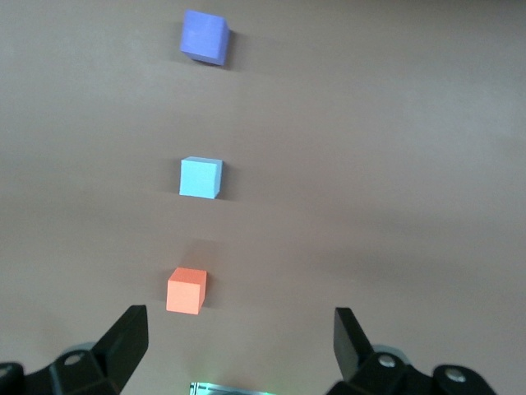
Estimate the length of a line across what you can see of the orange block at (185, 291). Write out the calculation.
Actual size ≈ 8.2 cm
Endpoints: (183, 312), (188, 268)
Apparent size = √((188 − 183)² + (312 − 268)²) = 44 px
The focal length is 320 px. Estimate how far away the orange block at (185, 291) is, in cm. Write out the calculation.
Distance from the camera = focal length × actual size / apparent size = 320 × 8.2 / 44 = 59.6 cm
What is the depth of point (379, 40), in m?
0.54
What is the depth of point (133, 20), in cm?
54.1
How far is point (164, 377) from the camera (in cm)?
69.9
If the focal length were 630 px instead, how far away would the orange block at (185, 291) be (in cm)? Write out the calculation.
Distance from the camera = focal length × actual size / apparent size = 630 × 8.2 / 44 = 117.4 cm
